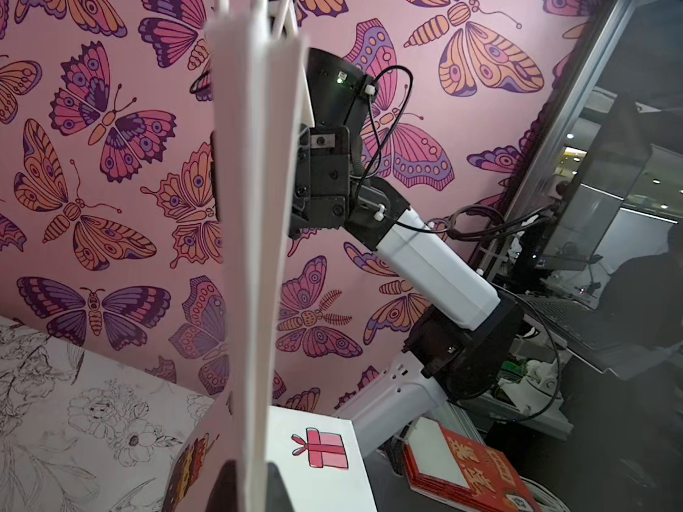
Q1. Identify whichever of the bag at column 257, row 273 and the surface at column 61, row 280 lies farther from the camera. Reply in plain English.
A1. That's the surface at column 61, row 280.

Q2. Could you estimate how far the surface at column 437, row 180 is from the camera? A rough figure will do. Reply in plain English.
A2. Somewhere near 30 inches.

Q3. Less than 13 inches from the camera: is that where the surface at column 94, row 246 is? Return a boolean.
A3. False

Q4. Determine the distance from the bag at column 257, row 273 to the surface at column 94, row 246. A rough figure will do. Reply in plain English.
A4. Somewhere around 32 inches.

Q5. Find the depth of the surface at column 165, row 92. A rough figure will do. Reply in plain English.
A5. Somewhere near 26 inches.

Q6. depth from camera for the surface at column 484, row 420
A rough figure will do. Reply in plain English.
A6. Estimated at 50 inches.

